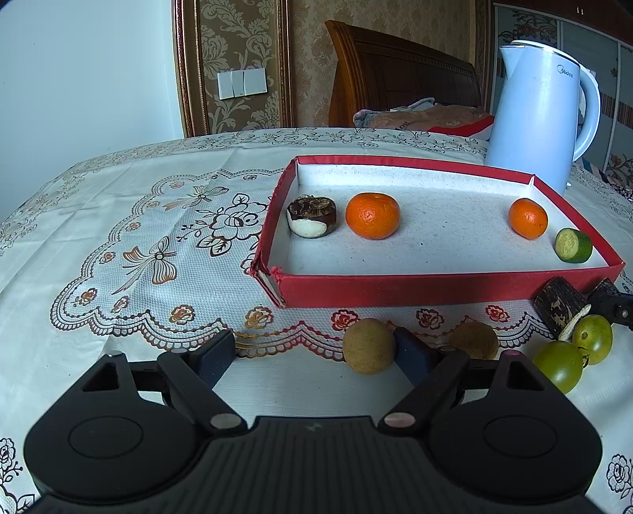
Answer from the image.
<question>Along the viewing direction, how far away is the small tan fruit at (368, 341), in cm? Roughly is fine. Return JSON.</question>
<answer>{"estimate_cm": 13}</answer>
<question>Tell me how wide the glossy orange at (372, 214) is. In cm, please. Roughly is fine. Return JSON.</question>
<answer>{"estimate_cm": 4}</answer>
<question>Please report the distance between the lens and the glossy orange at (372, 214). In cm, please. Roughly is fine. Return JSON.</question>
<answer>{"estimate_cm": 22}</answer>
